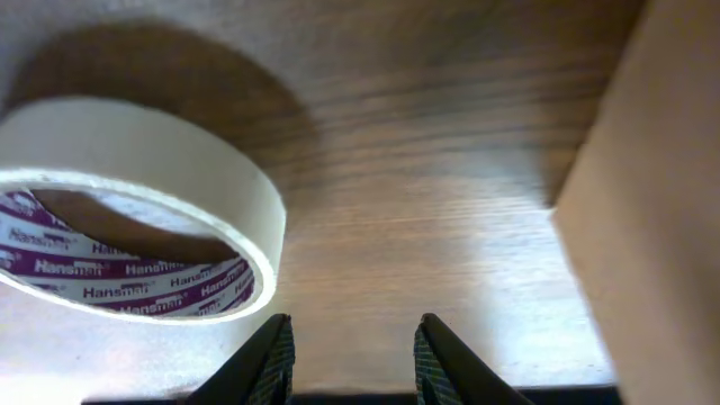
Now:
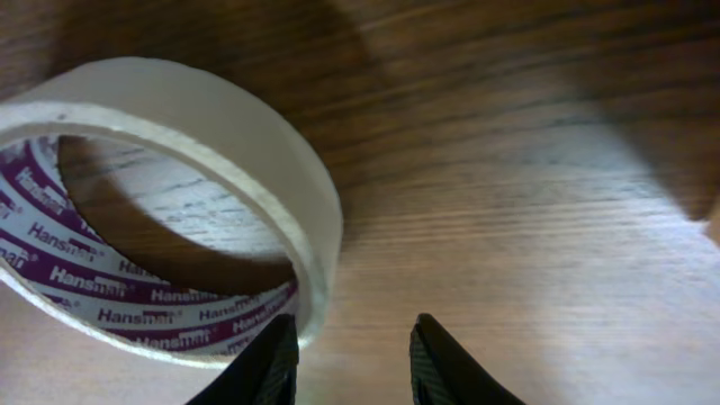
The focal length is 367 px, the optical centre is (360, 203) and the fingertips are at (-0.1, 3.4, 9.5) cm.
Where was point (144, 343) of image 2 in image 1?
[127, 311]
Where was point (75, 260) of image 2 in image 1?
[53, 251]
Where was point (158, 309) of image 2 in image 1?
[133, 282]
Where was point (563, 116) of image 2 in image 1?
[449, 146]
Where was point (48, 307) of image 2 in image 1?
[39, 293]
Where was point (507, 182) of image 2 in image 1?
[411, 186]
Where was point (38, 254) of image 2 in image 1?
[21, 253]
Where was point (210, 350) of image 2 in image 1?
[185, 312]
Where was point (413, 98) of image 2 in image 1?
[333, 132]
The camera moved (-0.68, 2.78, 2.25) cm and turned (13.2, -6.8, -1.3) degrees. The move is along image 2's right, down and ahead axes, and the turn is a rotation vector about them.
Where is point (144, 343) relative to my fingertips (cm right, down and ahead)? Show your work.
In image 1: (127, 311)
Lens distortion: small
With the camera's turn undone = (127, 311) rotated by (-13.2, 6.8, 1.3) degrees = (162, 395)
Shift in y = 395 - 343 = 52 px
Pixels from centre = 395 - 203 = 192 px
Depth = (focal length * move down - pixels from centre * move ahead) / shift = (367 * 2.78 - 192 * 2.25) / 52 = (1020.26 - 432) / 52 = 588.26 / 52 = 11.3 cm
Right of the camera = (x - centre x) * depth / focal length = (144 - 360) * 11.3 / 367 = -6.7 cm
Down from the camera = (y - centre y) * depth / focal length = (343 - 203) * 11.3 / 367 = 4.3 cm
From the fingertips = (right, down, depth) - fingertips = (-6.7, 4.3, 11.3) - (-0.1, 3.4, 9.5) = (-6.6, 0.9, 1.8) cm
Is that point where the fingertips would close? no
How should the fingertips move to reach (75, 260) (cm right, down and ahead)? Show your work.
In image 1: (53, 251)
Lens distortion: small
With the camera's turn undone = (53, 251) rotated by (-13.2, 6.8, 1.3) degrees = (105, 326)
Shift in y = 326 - 260 = 66 px
Pixels from centre = 326 - 203 = 123 px
Depth = (focal length * move down - pixels from centre * move ahead) / shift = (367 * 2.78 - 123 * 2.25) / 66 = (1020.26 - 276.75) / 66 = 743.51 / 66 = 11.3 cm
Right of the camera = (x - centre x) * depth / focal length = (75 - 360) * 11.3 / 367 = -8.8 cm
Down from the camera = (y - centre y) * depth / focal length = (260 - 203) * 11.3 / 367 = 1.8 cm
From the fingertips = (right, down, depth) - fingertips = (-8.8, 1.8, 11.3) - (-0.1, 3.4, 9.5) = (-8.7, -1.6, 1.8) cm
Is that point where the fingertips would close? no
